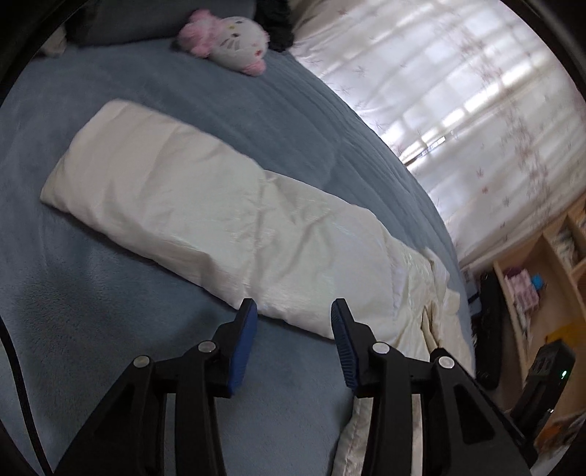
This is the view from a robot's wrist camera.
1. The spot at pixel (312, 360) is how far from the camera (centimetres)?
19.5
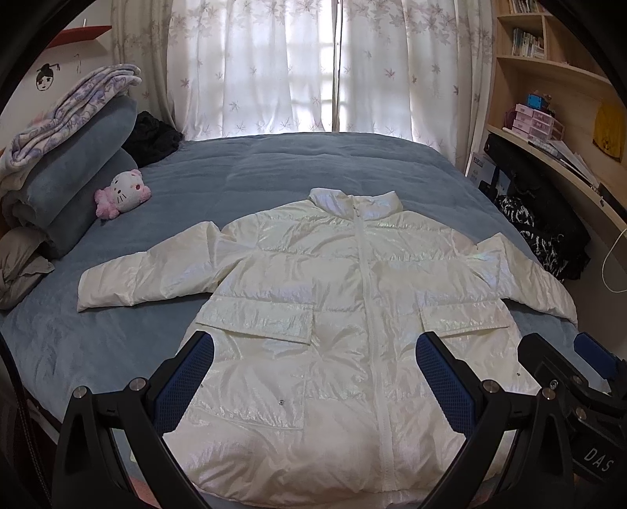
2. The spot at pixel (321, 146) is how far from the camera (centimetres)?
100.4
